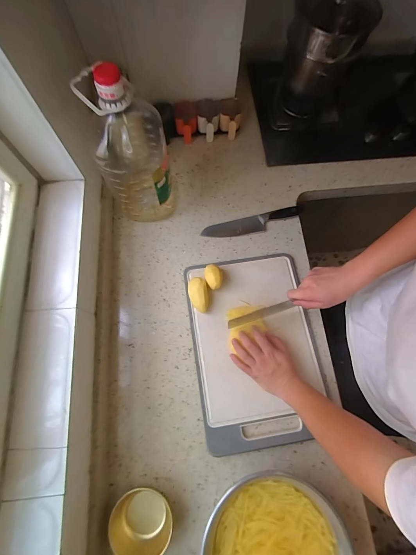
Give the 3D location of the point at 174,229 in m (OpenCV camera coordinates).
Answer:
(-0.094, -0.134, 0.707)

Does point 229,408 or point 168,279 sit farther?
point 168,279

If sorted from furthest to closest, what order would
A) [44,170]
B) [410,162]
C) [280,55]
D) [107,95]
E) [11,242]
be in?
1. [280,55]
2. [410,162]
3. [44,170]
4. [11,242]
5. [107,95]

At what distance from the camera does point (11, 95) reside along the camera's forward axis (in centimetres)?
39.4

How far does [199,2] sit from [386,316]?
0.67 metres

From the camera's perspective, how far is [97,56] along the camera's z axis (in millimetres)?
628

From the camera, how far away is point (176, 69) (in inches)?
25.74

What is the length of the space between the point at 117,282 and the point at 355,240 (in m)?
1.33

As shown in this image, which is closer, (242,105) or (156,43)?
(156,43)

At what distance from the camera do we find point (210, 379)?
22.99 inches

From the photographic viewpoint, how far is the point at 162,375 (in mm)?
592

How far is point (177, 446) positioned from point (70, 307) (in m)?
0.37

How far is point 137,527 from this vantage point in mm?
511

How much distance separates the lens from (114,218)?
70.9 centimetres

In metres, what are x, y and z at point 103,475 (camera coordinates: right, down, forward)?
(-0.208, 0.392, 0.506)

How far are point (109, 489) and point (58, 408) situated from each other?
8.90 inches

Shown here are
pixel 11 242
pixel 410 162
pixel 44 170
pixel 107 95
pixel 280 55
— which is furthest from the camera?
pixel 280 55

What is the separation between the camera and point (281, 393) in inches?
21.28

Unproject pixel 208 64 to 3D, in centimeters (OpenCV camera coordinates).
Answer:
(0.2, -54.4, 65.4)

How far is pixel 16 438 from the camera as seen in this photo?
1.396 ft

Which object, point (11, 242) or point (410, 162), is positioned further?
point (410, 162)

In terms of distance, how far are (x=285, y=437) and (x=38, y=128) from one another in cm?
76.1

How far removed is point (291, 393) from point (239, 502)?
8.57 inches
